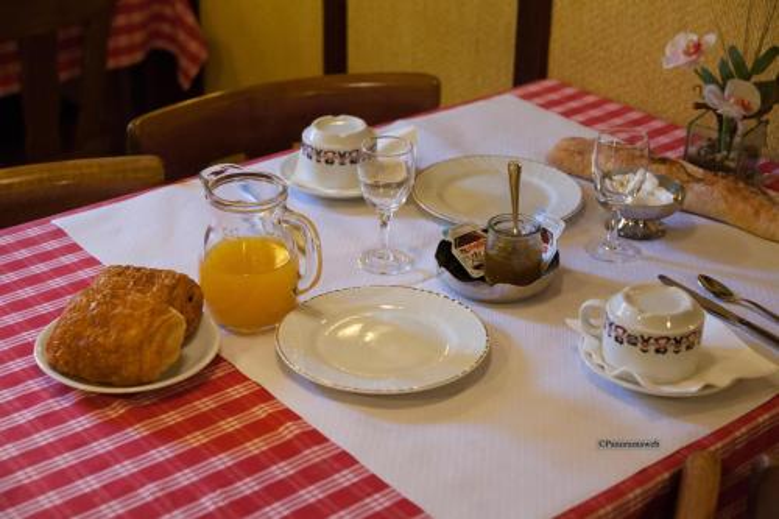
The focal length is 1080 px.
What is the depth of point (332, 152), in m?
1.470
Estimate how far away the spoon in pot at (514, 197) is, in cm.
127.8
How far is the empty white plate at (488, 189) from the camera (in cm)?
151.8
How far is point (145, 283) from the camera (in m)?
1.142
